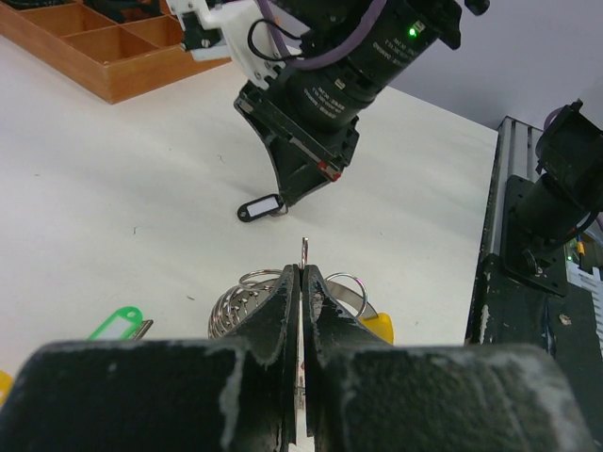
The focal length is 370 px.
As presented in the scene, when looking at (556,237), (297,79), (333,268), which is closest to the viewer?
(297,79)

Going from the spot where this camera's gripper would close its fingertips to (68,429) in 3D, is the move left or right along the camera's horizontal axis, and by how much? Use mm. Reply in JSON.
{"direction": "left", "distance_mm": 17}

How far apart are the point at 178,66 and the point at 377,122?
0.974ft

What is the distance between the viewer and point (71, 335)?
258 mm

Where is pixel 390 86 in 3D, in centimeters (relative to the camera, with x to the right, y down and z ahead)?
(16.2, -27.0, 71.2)

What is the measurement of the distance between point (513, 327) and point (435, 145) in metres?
0.30

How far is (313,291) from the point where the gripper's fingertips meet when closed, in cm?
3.9

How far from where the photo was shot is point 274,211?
0.37 meters

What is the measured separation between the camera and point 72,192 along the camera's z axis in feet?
1.13

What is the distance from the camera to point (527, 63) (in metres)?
0.60

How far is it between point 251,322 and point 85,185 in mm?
340

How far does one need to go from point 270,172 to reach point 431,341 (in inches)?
9.67

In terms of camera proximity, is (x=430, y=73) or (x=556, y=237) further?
(x=430, y=73)

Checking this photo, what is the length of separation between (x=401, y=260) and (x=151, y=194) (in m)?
0.26

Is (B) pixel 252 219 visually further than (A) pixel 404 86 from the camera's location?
No

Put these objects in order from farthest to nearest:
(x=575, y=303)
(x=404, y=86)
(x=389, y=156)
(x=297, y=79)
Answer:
(x=404, y=86) > (x=389, y=156) > (x=575, y=303) > (x=297, y=79)

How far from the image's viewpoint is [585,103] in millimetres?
344

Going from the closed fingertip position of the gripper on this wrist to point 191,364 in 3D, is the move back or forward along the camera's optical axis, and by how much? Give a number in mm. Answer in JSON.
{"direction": "back", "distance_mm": 117}

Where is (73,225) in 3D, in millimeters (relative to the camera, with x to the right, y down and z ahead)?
(-205, 0, 321)

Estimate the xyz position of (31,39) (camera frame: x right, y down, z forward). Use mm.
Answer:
(-357, -241, 471)

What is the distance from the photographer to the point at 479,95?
662 mm

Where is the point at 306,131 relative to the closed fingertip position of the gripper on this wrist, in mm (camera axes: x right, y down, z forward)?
(2, -89, 122)

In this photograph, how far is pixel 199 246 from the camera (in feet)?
1.10

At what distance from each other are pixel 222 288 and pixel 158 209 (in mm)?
109

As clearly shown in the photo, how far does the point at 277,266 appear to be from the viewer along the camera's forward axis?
13.25 inches

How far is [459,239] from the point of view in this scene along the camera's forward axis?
0.42 meters

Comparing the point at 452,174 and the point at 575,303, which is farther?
the point at 452,174
